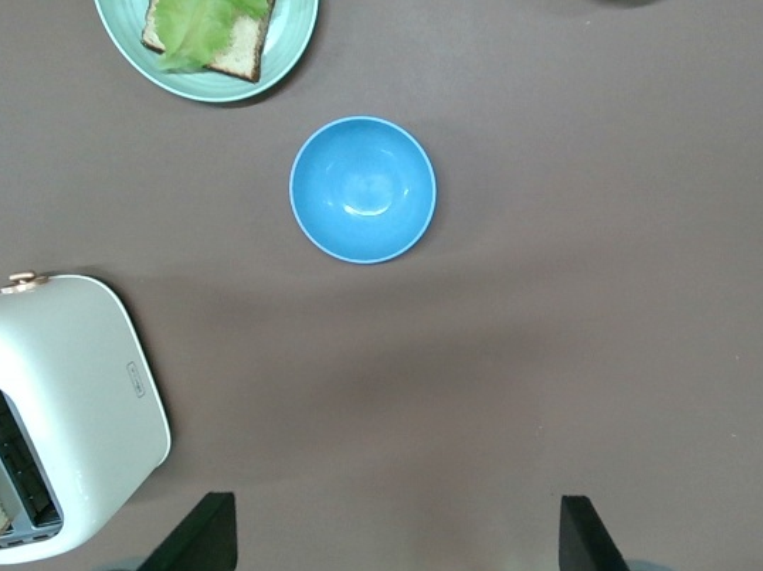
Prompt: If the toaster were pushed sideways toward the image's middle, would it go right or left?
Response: Right

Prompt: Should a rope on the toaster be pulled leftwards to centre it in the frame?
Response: No

